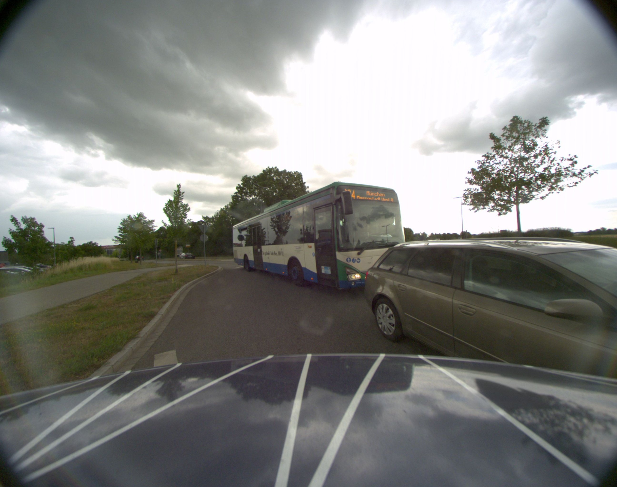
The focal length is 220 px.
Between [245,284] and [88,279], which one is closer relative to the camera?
[245,284]

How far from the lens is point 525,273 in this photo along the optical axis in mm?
1772

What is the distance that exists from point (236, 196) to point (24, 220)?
2602 cm

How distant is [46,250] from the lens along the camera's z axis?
71.1 ft

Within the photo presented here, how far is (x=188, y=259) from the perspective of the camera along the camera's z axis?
3581 centimetres

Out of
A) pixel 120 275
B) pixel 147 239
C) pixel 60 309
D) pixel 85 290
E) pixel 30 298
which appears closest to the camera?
pixel 60 309

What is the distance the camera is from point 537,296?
2301 mm

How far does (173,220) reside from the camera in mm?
12662

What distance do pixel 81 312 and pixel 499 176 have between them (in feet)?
69.0

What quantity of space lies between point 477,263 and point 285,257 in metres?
6.19

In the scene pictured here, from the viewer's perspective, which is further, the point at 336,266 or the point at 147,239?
the point at 147,239

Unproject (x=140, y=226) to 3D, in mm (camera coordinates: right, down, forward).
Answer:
(-18948, -2164, 24239)

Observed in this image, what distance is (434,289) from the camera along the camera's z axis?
287 cm

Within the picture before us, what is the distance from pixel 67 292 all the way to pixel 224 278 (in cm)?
607

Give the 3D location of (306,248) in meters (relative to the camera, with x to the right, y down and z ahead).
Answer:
(-0.11, 0.09, 6.55)

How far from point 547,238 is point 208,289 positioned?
17.3 m

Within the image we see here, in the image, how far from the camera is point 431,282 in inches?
116

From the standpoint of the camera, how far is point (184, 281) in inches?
399

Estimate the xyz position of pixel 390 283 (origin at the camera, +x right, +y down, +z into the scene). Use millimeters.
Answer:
(1194, 557, 3209)

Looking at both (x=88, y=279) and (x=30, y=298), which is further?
(x=88, y=279)

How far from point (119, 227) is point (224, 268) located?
21.8 metres

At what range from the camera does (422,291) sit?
120 inches

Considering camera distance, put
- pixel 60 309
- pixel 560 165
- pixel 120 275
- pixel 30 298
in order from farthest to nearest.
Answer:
1. pixel 120 275
2. pixel 560 165
3. pixel 30 298
4. pixel 60 309
